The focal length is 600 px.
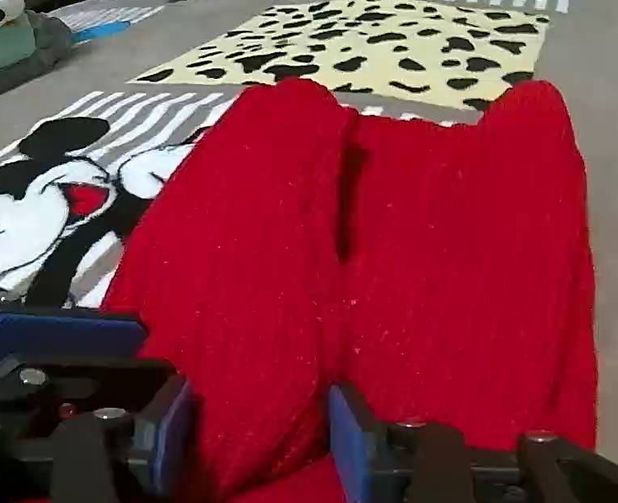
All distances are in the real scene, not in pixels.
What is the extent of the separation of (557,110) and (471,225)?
0.325 ft

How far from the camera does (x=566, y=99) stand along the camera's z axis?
338 millimetres

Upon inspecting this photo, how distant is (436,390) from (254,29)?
0.497 meters

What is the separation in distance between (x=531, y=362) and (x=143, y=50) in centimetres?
51.1

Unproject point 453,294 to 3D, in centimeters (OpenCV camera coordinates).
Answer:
(4.1, 1.2, 16.6)

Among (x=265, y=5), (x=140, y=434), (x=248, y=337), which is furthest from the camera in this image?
(x=265, y=5)

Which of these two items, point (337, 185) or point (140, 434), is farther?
point (337, 185)

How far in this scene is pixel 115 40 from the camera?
0.606 m

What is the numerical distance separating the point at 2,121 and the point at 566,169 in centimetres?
41.9

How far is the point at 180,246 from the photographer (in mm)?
192

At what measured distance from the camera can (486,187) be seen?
203 millimetres

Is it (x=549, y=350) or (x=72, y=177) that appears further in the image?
(x=72, y=177)

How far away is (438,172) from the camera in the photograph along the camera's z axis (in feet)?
0.702

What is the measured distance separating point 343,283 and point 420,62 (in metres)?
0.281

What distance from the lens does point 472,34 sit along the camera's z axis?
0.452m

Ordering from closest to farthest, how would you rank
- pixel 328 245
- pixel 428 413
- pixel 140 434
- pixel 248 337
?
pixel 140 434 → pixel 428 413 → pixel 248 337 → pixel 328 245

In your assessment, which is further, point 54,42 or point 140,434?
point 54,42

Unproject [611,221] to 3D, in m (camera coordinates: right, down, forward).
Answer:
(0.130, -0.013, 0.234)

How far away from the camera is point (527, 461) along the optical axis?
8.2 cm

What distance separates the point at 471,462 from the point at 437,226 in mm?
110

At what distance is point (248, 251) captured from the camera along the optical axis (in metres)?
0.183

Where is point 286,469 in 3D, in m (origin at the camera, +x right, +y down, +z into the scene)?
(-0.005, 0.051, 0.133)

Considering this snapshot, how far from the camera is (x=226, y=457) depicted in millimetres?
131
